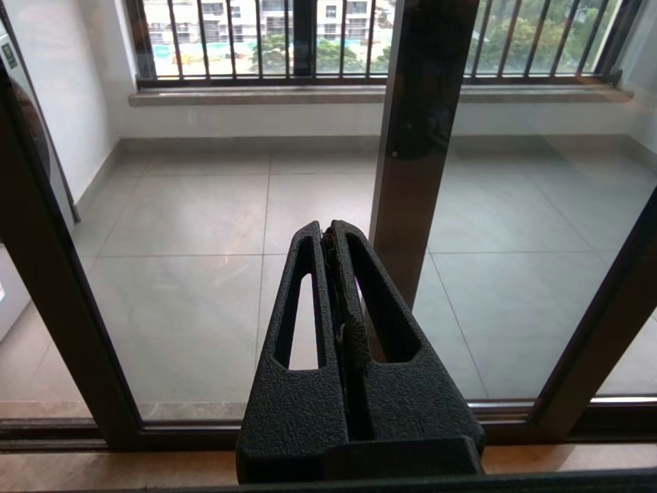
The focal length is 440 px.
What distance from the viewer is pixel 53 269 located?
63.0 cm

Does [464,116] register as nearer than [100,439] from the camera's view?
Yes

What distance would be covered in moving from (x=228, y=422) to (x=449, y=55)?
843mm

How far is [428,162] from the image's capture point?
1.970 feet

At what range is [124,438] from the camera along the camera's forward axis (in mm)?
963

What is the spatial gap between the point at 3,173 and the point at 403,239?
0.556 m

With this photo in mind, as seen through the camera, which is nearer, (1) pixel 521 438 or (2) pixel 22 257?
(2) pixel 22 257

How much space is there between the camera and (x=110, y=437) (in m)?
0.952

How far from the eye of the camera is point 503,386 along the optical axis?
1.018 meters

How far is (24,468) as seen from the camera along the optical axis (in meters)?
0.936

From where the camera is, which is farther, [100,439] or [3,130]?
[100,439]

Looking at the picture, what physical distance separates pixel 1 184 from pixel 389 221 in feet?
1.724

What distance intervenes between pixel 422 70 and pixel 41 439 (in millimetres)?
1139

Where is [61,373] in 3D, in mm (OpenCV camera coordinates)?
(-669, 317, 1048)

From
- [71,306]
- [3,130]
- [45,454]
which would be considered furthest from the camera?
[45,454]

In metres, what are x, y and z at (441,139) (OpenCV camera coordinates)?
(0.142, -0.138, 0.577)

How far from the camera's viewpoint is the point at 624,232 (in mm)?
721

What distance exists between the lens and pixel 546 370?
992mm

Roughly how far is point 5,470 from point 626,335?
1330 millimetres

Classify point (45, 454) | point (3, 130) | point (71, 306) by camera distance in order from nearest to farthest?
point (3, 130) → point (71, 306) → point (45, 454)

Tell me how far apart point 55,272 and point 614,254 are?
2.906ft

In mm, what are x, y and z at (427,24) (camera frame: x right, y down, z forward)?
(103, -236, 478)

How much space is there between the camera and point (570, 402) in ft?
3.418
